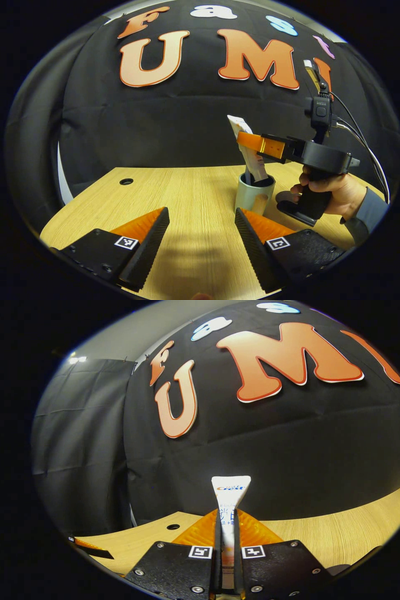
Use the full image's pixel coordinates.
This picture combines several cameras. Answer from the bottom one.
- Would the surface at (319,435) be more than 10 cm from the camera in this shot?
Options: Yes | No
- Yes
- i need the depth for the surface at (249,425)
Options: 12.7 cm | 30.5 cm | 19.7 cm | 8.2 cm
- 30.5 cm
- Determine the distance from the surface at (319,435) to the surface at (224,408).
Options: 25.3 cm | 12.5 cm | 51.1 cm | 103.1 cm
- 25.3 cm
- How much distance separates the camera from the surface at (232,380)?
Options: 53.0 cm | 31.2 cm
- 31.2 cm
